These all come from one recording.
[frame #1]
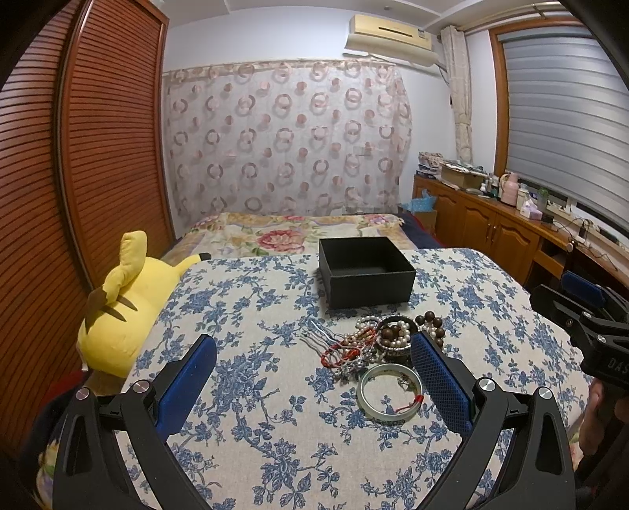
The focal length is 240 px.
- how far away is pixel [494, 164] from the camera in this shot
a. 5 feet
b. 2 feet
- a. 5 feet
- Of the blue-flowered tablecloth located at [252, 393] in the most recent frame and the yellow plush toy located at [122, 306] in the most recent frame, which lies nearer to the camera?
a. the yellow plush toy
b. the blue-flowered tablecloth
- b. the blue-flowered tablecloth
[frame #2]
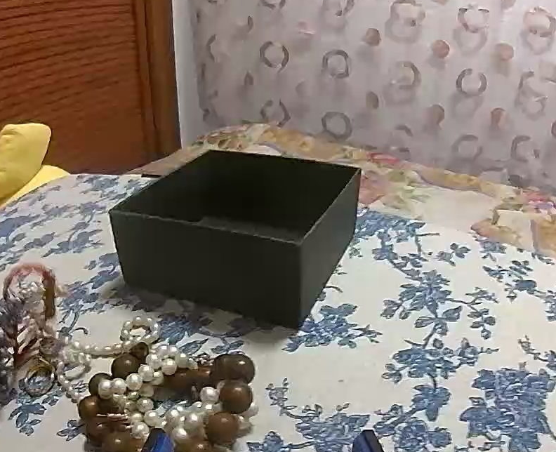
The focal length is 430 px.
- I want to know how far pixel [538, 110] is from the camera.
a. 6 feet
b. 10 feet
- a. 6 feet
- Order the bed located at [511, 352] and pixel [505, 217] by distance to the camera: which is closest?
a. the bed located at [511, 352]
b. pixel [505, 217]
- a. the bed located at [511, 352]
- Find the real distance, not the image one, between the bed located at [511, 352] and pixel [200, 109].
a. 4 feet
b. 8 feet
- b. 8 feet
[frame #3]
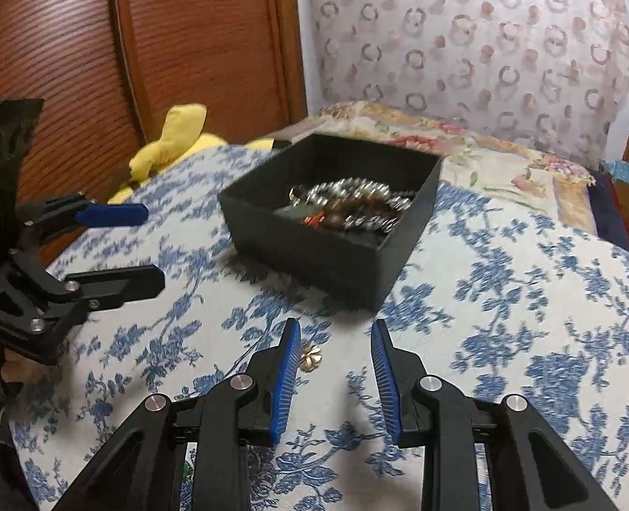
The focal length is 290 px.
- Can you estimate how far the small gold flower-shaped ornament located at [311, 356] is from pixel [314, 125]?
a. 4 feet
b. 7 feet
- a. 4 feet
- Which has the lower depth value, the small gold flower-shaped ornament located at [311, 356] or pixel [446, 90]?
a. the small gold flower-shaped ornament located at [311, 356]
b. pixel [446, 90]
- a. the small gold flower-shaped ornament located at [311, 356]
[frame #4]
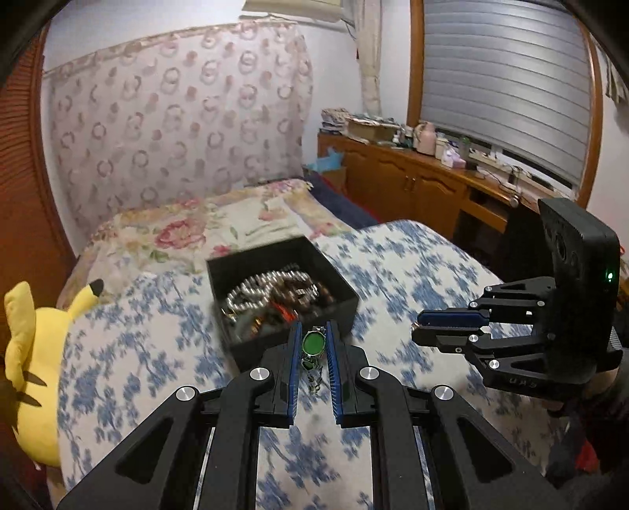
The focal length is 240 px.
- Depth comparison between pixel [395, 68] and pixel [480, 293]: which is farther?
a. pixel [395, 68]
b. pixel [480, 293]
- a. pixel [395, 68]
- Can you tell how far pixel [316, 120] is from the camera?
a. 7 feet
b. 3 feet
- a. 7 feet
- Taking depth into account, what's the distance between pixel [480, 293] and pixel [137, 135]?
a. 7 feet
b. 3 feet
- a. 7 feet
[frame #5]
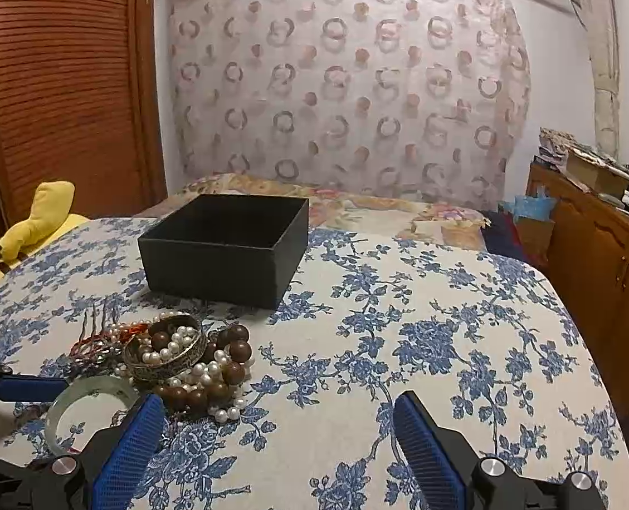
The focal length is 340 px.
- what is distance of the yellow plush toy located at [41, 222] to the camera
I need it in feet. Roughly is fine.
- 2 feet
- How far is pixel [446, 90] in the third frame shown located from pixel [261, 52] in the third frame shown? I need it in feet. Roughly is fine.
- 4 feet
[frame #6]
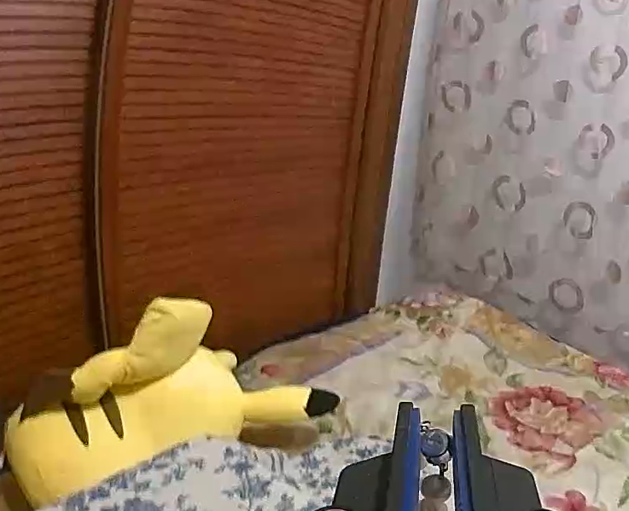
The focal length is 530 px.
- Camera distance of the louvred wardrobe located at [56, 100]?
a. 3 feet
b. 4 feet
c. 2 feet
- a. 3 feet
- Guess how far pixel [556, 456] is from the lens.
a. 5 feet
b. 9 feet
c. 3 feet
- c. 3 feet
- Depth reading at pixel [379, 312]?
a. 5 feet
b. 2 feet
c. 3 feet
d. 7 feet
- a. 5 feet
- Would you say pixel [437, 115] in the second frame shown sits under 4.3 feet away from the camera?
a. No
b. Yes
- a. No
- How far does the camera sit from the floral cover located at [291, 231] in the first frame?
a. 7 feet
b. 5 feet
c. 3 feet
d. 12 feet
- b. 5 feet
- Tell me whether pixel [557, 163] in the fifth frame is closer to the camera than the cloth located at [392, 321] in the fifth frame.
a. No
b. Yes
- a. No
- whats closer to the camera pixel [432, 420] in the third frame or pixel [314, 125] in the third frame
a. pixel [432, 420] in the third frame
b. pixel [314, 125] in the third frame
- a. pixel [432, 420] in the third frame
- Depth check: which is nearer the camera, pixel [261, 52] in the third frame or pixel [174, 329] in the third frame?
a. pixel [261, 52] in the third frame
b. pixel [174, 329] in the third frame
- b. pixel [174, 329] in the third frame
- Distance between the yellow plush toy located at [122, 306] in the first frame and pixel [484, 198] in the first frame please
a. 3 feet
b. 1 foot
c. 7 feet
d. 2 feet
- c. 7 feet
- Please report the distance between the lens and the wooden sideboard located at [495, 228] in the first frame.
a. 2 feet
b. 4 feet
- b. 4 feet
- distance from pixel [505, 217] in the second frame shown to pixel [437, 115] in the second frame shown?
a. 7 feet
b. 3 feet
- b. 3 feet
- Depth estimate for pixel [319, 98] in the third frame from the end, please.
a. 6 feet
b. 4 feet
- a. 6 feet
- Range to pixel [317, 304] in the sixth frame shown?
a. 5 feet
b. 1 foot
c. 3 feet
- a. 5 feet
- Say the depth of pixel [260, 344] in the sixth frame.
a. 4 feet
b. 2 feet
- a. 4 feet
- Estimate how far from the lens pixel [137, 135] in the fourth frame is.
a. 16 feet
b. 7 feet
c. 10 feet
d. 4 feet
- d. 4 feet
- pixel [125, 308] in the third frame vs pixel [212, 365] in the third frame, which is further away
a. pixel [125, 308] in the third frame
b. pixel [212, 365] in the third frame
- a. pixel [125, 308] in the third frame
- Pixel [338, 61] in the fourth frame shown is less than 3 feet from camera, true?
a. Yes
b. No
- b. No
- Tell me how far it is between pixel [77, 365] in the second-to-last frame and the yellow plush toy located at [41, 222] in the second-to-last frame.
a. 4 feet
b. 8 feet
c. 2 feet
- c. 2 feet
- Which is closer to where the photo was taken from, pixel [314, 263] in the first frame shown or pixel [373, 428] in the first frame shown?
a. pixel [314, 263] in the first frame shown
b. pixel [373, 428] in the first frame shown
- b. pixel [373, 428] in the first frame shown
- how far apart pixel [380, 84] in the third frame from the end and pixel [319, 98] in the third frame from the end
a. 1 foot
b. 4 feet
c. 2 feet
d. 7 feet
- c. 2 feet
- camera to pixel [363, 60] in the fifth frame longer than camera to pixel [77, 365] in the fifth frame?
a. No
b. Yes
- b. Yes
